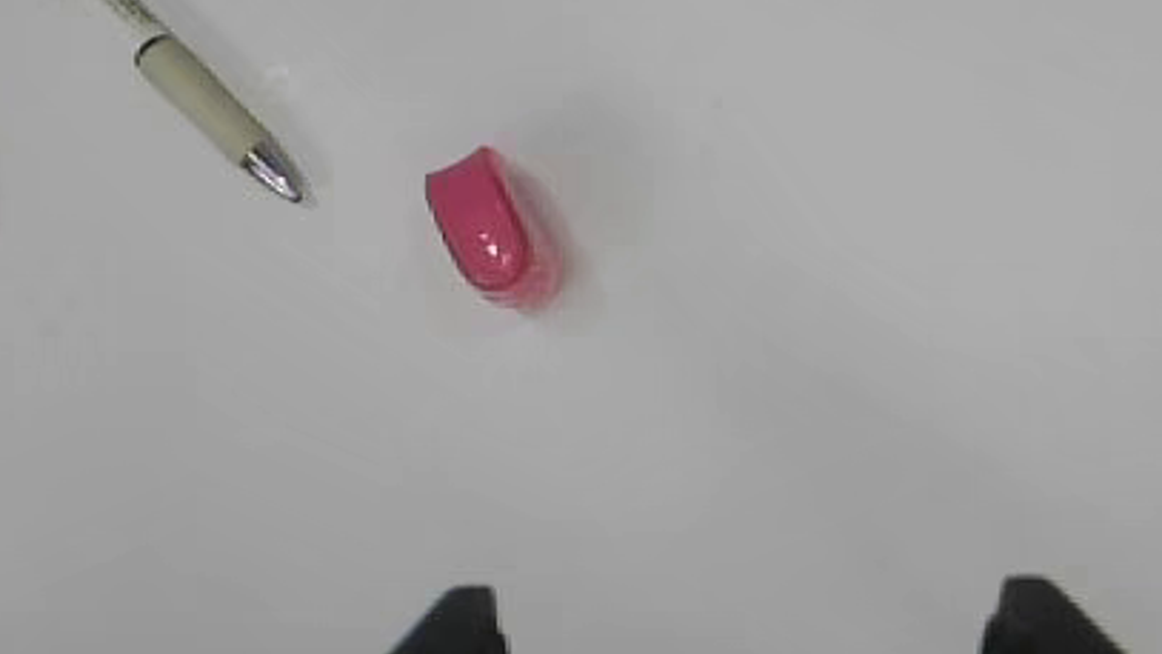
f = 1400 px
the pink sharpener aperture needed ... 2.2 centimetres.
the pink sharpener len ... 4.0 centimetres.
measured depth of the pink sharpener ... 32.9 centimetres.
